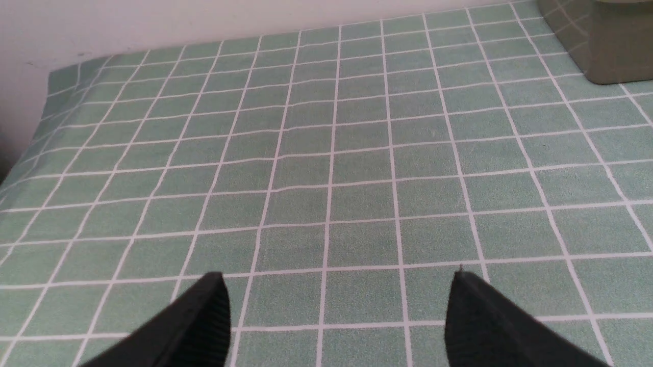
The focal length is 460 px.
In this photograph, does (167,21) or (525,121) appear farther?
(167,21)

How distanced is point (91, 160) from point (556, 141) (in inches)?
15.87

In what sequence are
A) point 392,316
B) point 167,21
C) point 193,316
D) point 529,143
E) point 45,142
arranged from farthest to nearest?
point 167,21 → point 45,142 → point 529,143 → point 392,316 → point 193,316

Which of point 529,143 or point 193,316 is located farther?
point 529,143

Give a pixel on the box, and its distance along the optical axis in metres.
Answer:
(606, 46), 0.379 metres

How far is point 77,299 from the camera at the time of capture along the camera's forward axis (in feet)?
1.014

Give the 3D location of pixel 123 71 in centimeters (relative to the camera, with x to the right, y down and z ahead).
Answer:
(-24.5, -14.1, 55.4)

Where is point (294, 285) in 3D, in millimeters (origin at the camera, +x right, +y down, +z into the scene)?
(-22, 62, 295)

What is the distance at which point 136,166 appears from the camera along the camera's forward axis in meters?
0.412

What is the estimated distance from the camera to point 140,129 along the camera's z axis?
456 millimetres

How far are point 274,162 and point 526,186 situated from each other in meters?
0.197

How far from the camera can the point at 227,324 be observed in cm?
11.5

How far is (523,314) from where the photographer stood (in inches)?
3.69

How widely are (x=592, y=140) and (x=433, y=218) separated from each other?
0.482ft

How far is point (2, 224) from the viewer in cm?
37.6

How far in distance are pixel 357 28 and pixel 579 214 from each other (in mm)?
350

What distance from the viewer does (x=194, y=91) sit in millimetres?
497

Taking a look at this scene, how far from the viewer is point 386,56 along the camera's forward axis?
1.628 feet
